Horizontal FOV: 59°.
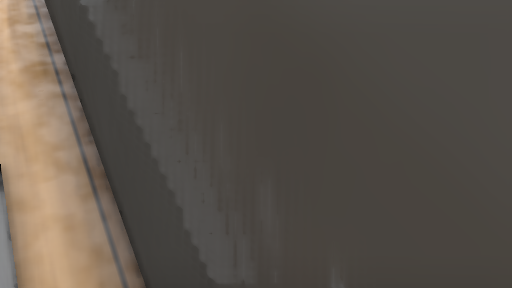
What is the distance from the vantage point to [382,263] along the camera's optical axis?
100mm

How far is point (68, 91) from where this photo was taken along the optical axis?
717 millimetres

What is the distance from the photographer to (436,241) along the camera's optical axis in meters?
0.084

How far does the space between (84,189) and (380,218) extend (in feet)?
1.767

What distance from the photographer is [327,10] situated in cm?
9.7

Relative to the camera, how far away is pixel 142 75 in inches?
10.69

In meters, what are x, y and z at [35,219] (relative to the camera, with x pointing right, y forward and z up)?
(-0.261, 0.532, -0.089)

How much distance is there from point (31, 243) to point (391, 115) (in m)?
0.519

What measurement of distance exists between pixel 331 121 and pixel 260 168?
47mm

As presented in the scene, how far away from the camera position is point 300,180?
4.92 inches

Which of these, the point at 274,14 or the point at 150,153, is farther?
the point at 150,153

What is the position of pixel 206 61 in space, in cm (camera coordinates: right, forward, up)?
(-1.9, 17.0, 3.1)

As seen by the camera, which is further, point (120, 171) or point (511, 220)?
point (120, 171)

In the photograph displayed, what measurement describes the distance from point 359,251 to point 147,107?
0.659 ft

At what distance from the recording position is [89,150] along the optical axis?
626mm

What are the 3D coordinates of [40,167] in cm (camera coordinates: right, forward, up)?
(-28.4, 59.2, -3.1)

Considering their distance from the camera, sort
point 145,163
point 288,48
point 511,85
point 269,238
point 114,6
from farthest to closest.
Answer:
point 145,163
point 114,6
point 269,238
point 288,48
point 511,85

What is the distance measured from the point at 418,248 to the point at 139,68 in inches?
8.78

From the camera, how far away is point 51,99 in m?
0.697

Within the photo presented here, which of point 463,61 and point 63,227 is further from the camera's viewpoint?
point 63,227

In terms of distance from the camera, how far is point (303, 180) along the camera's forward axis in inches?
4.86

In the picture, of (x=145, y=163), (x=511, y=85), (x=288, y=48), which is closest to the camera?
(x=511, y=85)

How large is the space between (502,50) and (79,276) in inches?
19.81
